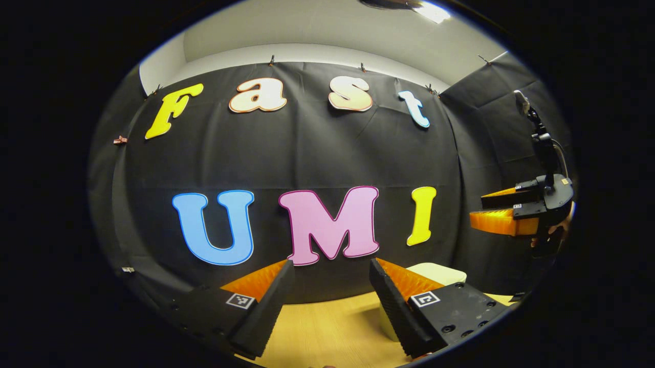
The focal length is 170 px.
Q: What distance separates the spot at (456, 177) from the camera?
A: Its depth is about 708 mm.
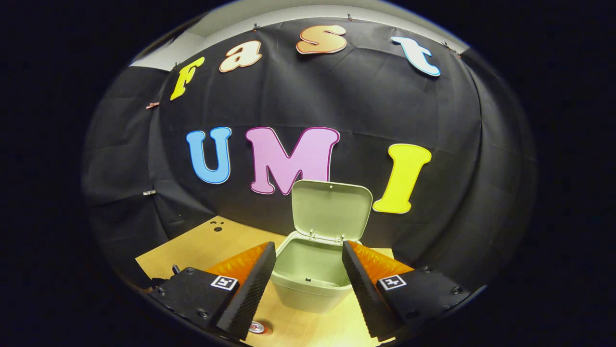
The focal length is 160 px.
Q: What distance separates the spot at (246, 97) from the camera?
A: Its depth is about 488 mm.
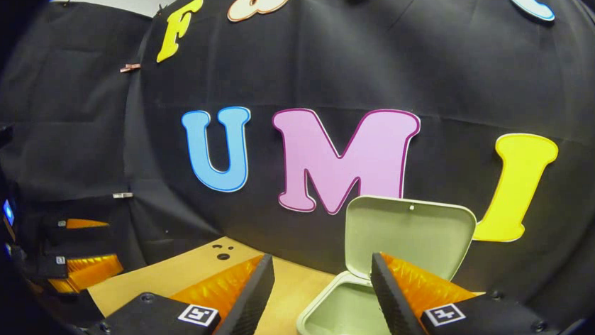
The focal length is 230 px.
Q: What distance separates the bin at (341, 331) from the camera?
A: Its depth is about 418 mm.
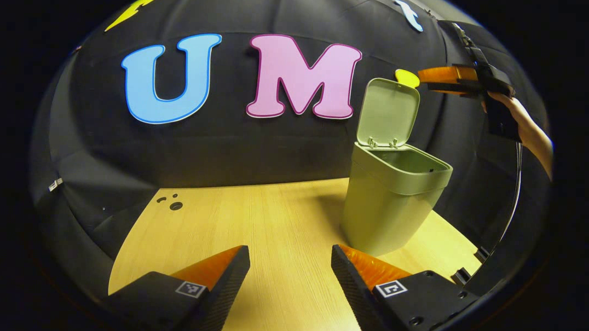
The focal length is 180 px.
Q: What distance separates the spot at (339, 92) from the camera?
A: Its depth is about 496 mm.
